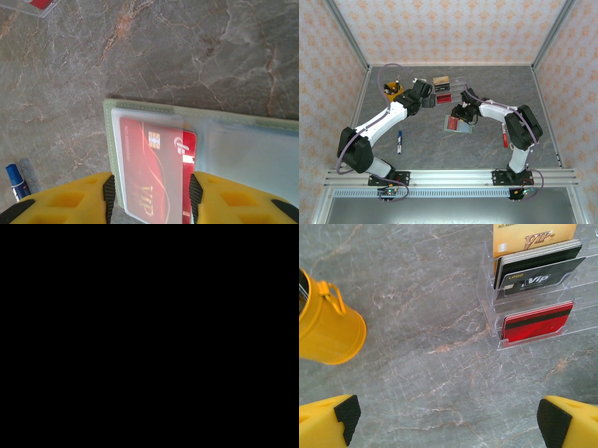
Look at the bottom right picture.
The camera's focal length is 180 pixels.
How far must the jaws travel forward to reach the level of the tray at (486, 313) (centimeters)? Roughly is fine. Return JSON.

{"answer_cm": 20}

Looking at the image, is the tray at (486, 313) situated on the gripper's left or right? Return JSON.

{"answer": "right"}

